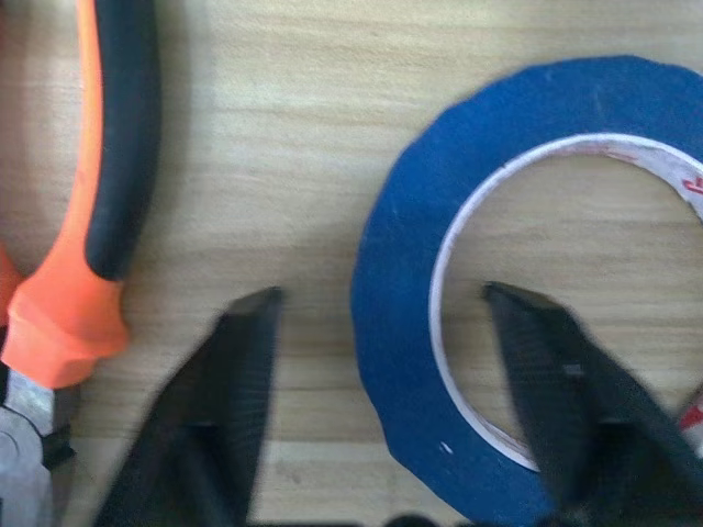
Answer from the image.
Question: camera to the blue tape at column 395, row 275 distance pls
Tell me briefly.
Answer: 4.0 in.

Question: how far away is pixel column 462, row 283 from the camera in this shot
Tell me briefly.
Answer: Close to 4.3 in.

Question: Could you estimate how far the pliers at column 110, row 166 is from the camera? Tell me briefly.
Answer: It's roughly 3.6 in from the lens.

Question: Check: pixel column 470, row 401 nearer than 2 in to camera? (Y/N)
Answer: N

Question: the depth at pixel column 293, row 134? Tell me briefly.
Answer: 4.2 in or so.

Question: Depth to pixel column 53, row 52, please. Tell me briefly.
Answer: Pixel column 53, row 52 sits about 4.0 in away.

Question: What's the z-distance of pixel column 522, row 108 from the camera? Tell me briefly.
Answer: About 4.1 in from the camera.

